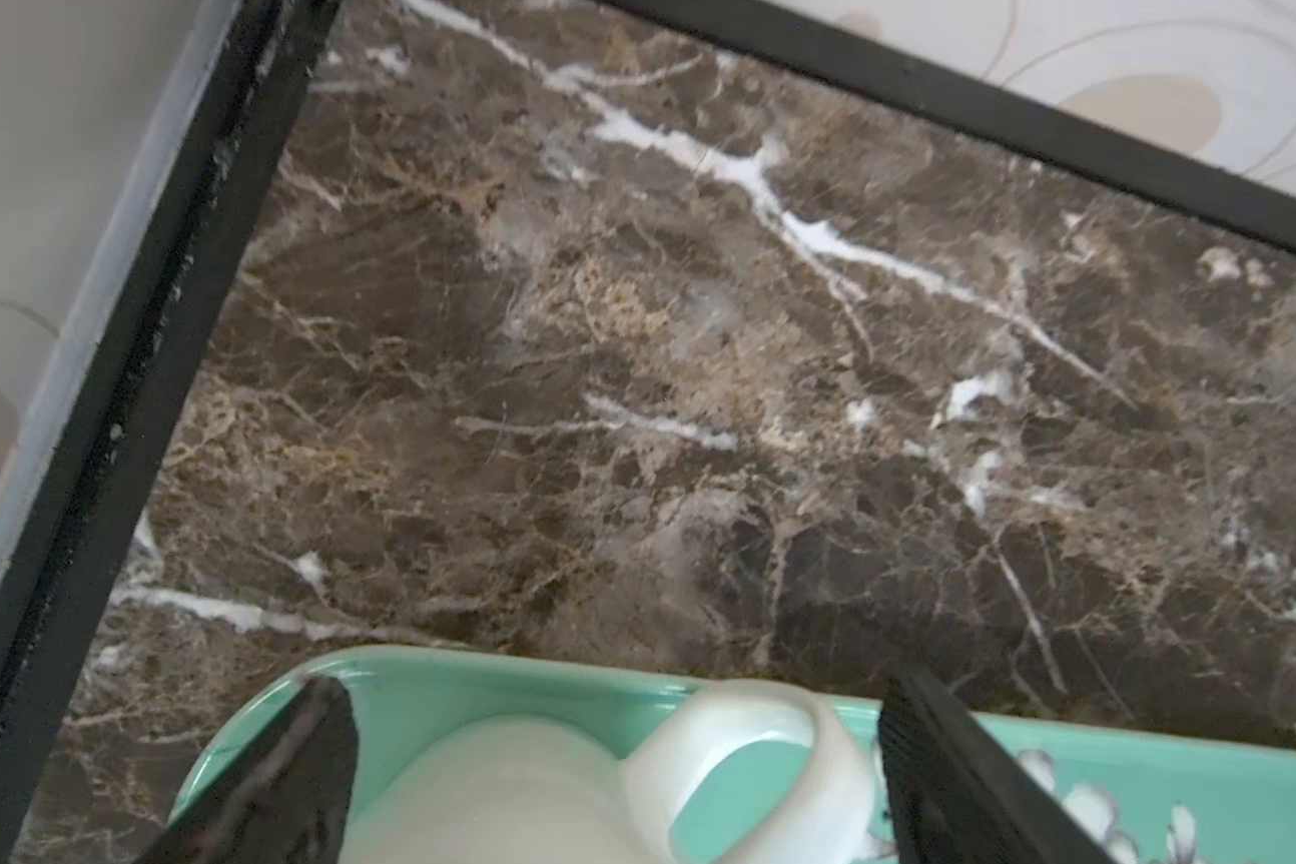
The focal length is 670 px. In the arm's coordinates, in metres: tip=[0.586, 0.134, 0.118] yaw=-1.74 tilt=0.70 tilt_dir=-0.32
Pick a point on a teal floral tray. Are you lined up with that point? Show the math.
Teal floral tray: at (1283, 841)
Going straight down, the gripper lands at: (569, 611)
Error right in the image ≈ 0.211 m
Error up in the image ≈ -0.066 m
Image right, in the arm's axes = (cos(yaw), sin(yaw)) = (cos(-1.74), sin(-1.74)) = (-0.168, -0.986)
Image up, in the arm's axes = (-sin(yaw), cos(yaw)) = (0.986, -0.168)
Move = error right × image right + error up × image up = 0.211 × (-0.168, -0.986) + (-0.066) × (0.986, -0.168) = (-0.101, -0.197) m
Goal = tip + move = (0.586, 0.134) + (-0.101, -0.197) = (0.485, -0.063) m
Distance to move = √((-0.101)² + (-0.197)²) = 0.221 m
Lined up (within 0.02 m)? 0.221 ≥ 0.02, so no
